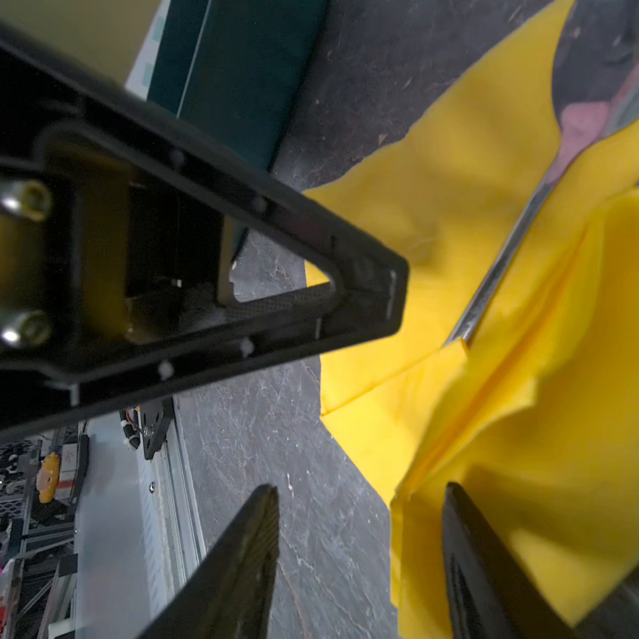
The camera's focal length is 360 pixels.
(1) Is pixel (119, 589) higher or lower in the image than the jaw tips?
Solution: lower
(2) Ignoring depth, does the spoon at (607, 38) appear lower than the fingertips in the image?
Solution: no
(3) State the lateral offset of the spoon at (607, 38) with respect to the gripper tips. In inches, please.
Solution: right 3 inches
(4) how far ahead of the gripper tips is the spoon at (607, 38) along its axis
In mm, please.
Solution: roughly 51 millimeters
